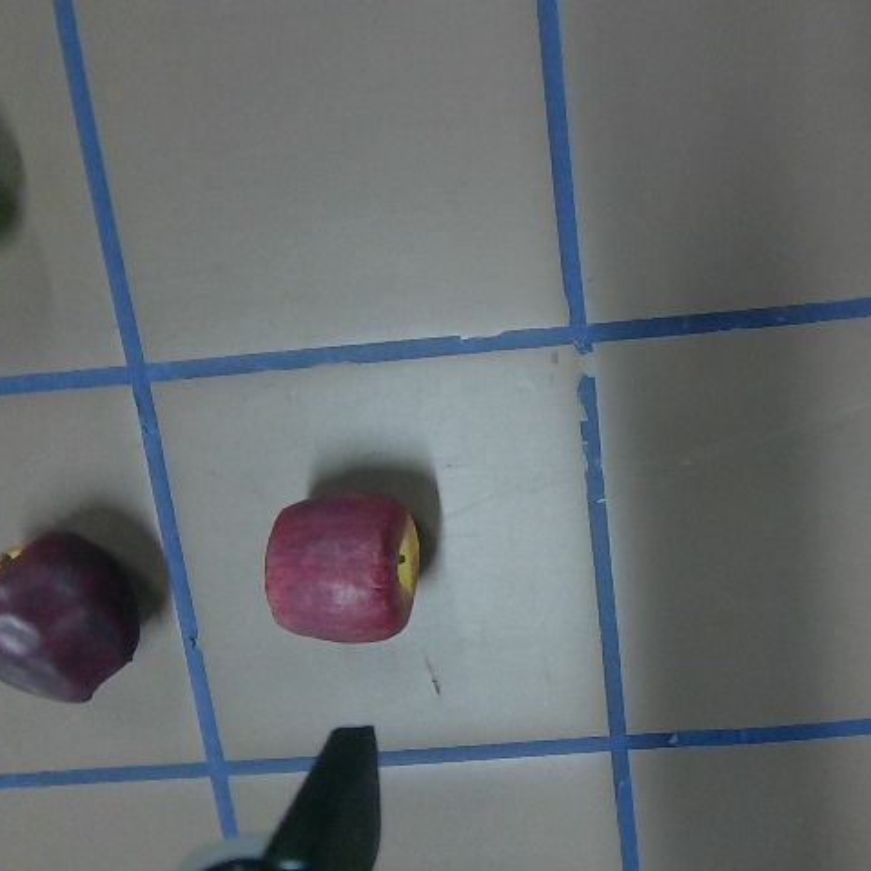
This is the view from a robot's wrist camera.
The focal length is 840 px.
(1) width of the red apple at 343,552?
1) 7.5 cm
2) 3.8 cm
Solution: 1)
